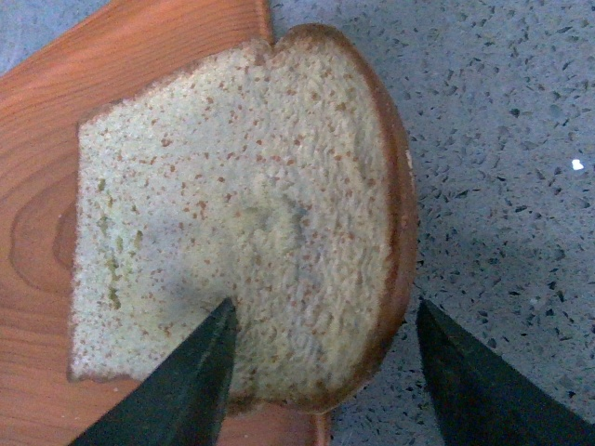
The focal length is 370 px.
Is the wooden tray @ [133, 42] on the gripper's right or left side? left
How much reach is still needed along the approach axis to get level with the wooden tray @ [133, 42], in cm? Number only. 13.1
